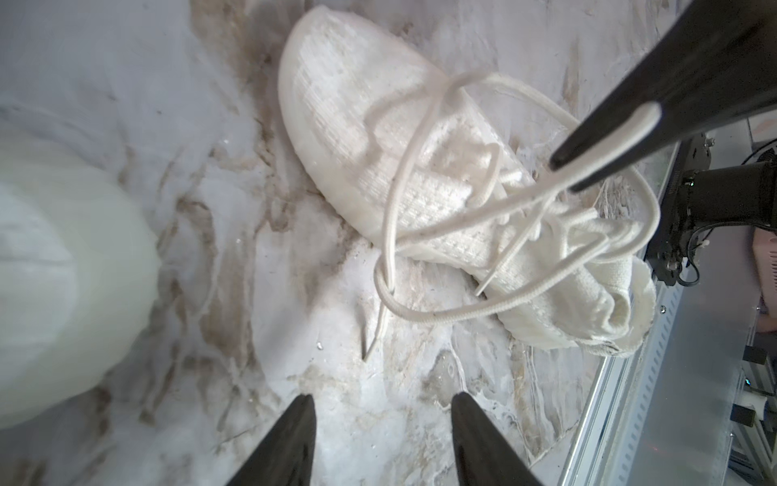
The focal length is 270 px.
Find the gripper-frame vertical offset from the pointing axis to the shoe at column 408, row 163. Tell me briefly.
Shift 6.9 centimetres up to line up.

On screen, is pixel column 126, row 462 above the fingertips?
No.

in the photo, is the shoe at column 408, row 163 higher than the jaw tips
Yes.

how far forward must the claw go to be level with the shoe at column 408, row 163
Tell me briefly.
4.8 centimetres.

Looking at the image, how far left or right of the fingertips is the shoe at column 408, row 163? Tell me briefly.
Roughly 1.0 centimetres to the right for the shoe at column 408, row 163.

